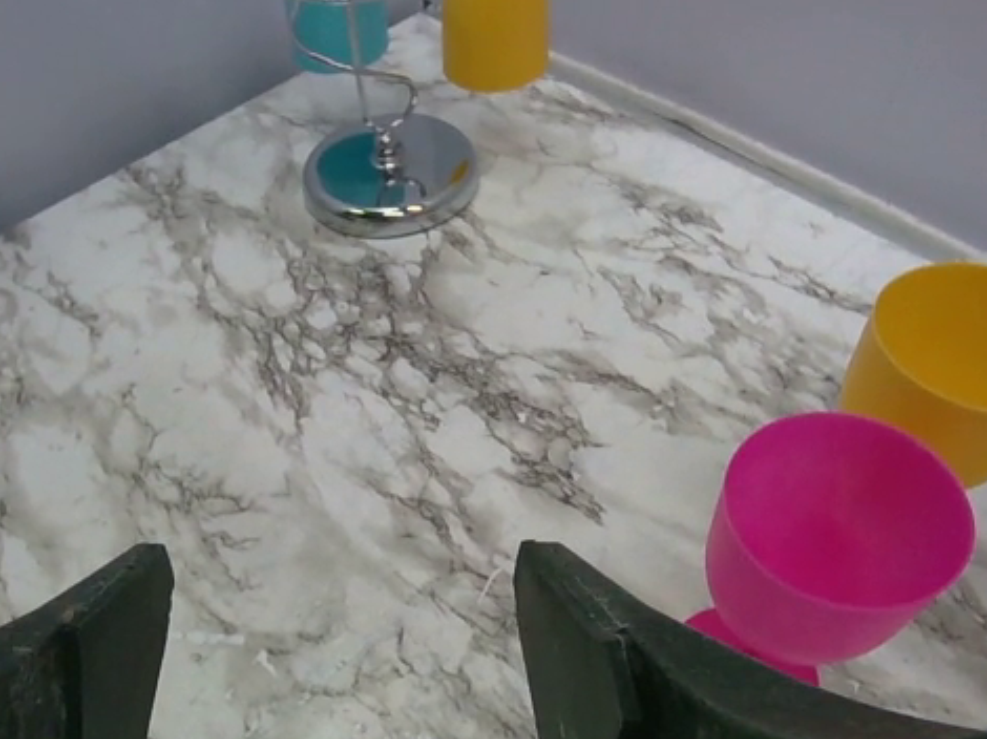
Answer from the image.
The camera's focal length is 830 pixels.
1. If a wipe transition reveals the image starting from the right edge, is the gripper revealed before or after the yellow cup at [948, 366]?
after
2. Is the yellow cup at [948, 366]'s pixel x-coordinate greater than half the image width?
yes
